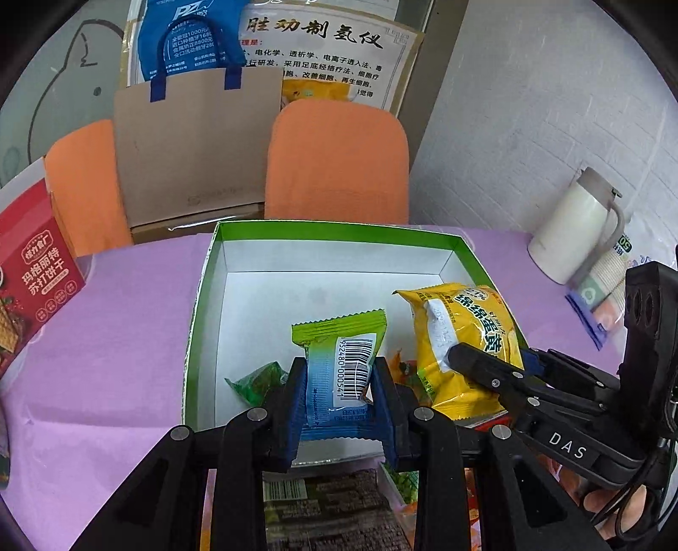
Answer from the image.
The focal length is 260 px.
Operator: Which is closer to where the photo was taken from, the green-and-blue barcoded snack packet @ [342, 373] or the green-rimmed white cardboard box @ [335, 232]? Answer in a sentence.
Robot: For the green-and-blue barcoded snack packet @ [342, 373] versus the green-rimmed white cardboard box @ [335, 232], closer to the camera is the green-and-blue barcoded snack packet.
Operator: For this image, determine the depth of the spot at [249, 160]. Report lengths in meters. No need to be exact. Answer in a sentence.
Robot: The spot at [249, 160] lies at roughly 0.53 meters from the camera.
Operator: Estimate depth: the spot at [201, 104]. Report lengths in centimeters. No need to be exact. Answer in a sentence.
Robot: The distance between the lens and the spot at [201, 104] is 39 centimeters.
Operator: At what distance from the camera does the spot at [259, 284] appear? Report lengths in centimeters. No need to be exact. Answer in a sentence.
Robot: The spot at [259, 284] appears at a camera distance of 26 centimeters.
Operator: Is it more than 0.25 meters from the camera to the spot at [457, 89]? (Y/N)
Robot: Y
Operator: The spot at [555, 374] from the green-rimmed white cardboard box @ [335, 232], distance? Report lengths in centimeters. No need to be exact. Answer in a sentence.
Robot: The 3D distance between the spot at [555, 374] and the green-rimmed white cardboard box @ [335, 232] comes to 23 centimeters.
